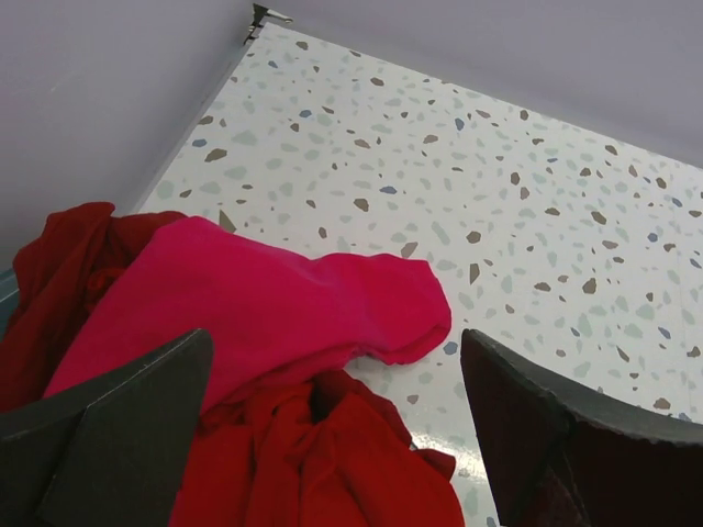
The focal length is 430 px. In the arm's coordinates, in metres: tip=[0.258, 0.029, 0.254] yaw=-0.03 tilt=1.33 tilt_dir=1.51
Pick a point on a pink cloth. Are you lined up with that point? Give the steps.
Pink cloth: at (289, 317)
Where the gripper would land if lowered vertically: (312, 410)
Gap right in the picture ≈ -0.020 m
Gap up in the picture ≈ 0.056 m
Picture right, in the arm's axes = (cos(yaw), sin(yaw)) = (cos(-0.03), sin(-0.03)) = (1.000, -0.030)
Picture up, in the arm's axes = (-sin(yaw), cos(yaw)) = (0.030, 1.000)
Move = gap right × picture right + gap up × picture up = -0.020 × (1.000, -0.030) + 0.056 × (0.030, 1.000) = (-0.018, 0.057) m
Target = tip + move = (0.258, 0.029) + (-0.018, 0.057) = (0.240, 0.086) m
Distance to move = √((-0.018)² + 0.057²) = 0.060 m
Lined up (within 0.02 m)? 0.060 ≥ 0.02, so no
